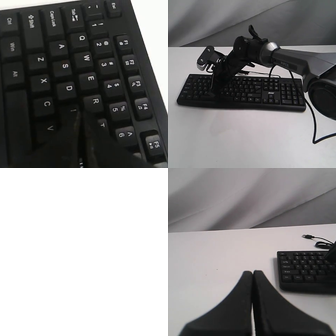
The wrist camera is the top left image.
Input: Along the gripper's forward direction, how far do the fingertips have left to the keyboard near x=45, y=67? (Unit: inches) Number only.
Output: 1.7
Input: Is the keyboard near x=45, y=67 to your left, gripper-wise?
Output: Yes
